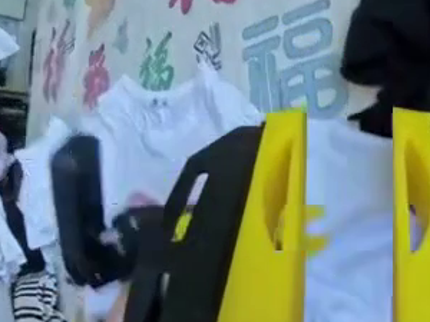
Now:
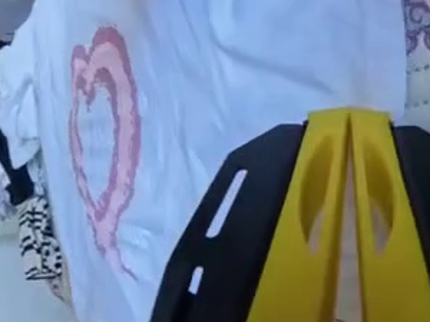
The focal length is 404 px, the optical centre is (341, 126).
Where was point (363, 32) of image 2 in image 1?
[378, 275]
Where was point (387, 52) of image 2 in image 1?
[388, 286]
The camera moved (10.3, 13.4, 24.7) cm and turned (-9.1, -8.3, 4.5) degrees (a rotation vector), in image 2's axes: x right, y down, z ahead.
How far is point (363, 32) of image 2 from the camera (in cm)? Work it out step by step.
In image 1: (378, 275)
Lens distortion: too large to triangulate
Depth by eye ≈ 18.9 cm
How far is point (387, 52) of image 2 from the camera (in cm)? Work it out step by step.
In image 1: (388, 286)
Lens distortion: too large to triangulate
Depth by eye ≈ 18.2 cm
